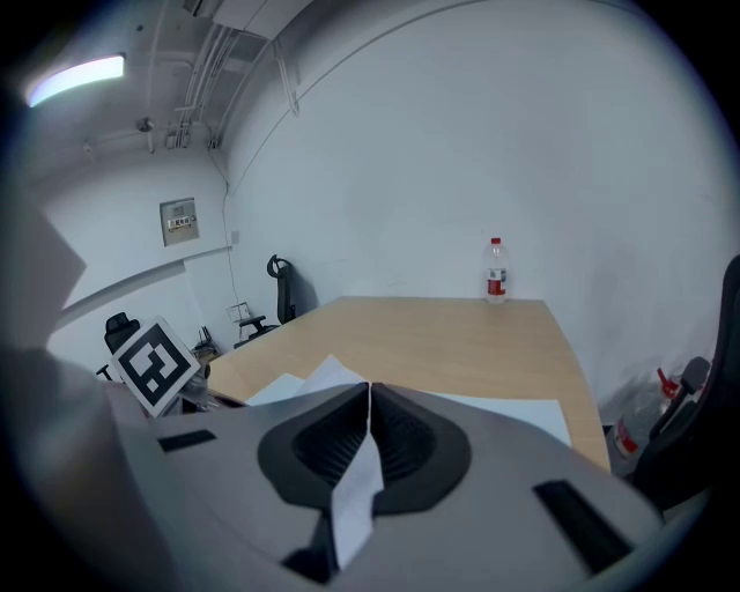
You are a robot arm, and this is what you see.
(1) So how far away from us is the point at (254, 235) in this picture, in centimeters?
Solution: 151.5 cm
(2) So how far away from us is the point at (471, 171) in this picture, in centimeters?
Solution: 49.0 cm
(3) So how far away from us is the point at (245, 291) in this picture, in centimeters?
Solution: 204.9 cm
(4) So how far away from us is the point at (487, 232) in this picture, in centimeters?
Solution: 53.8 cm
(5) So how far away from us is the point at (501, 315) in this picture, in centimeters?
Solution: 47.2 cm
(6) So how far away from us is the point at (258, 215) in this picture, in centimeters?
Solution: 136.8 cm
